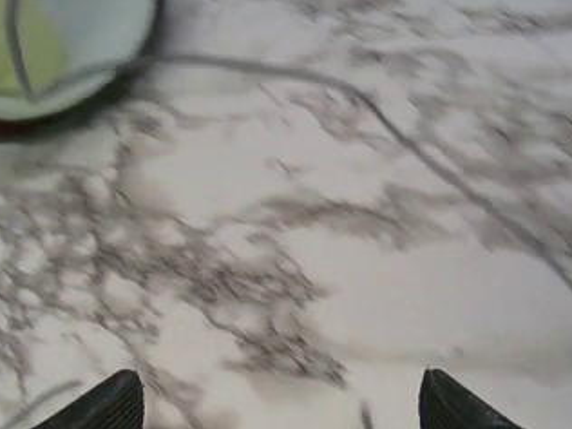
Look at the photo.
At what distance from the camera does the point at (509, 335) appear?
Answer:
0.326 metres.
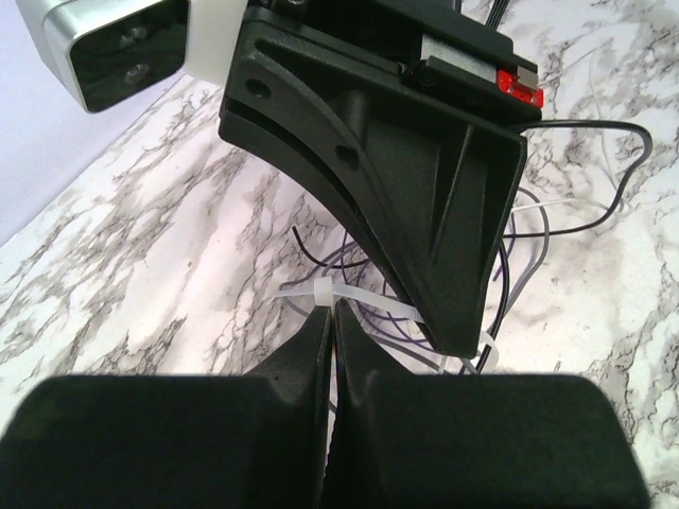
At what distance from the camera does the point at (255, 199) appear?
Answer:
0.406 metres.
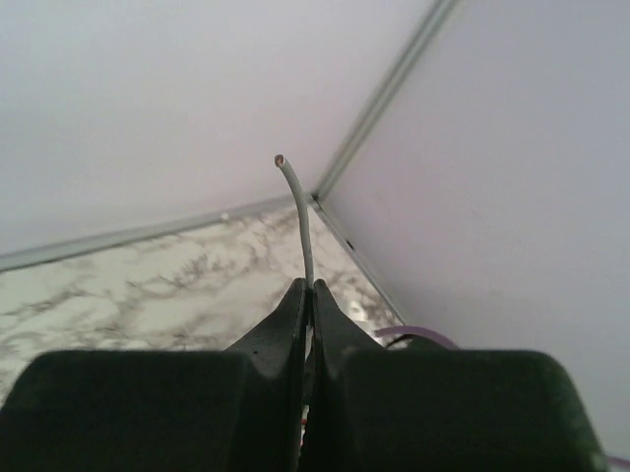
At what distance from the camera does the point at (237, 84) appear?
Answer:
0.596 metres.
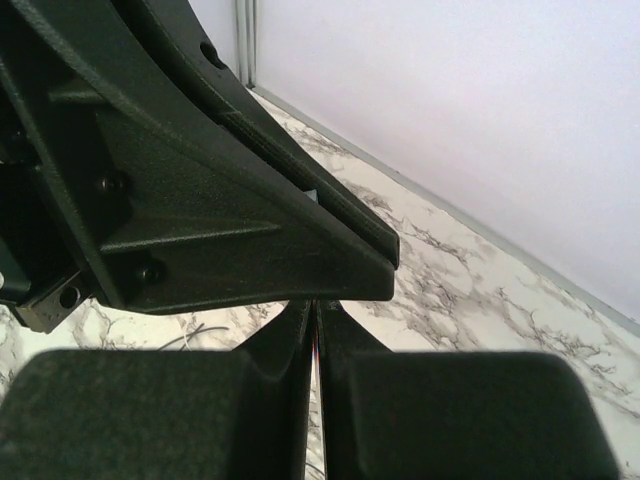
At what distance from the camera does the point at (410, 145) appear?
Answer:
0.697 metres.
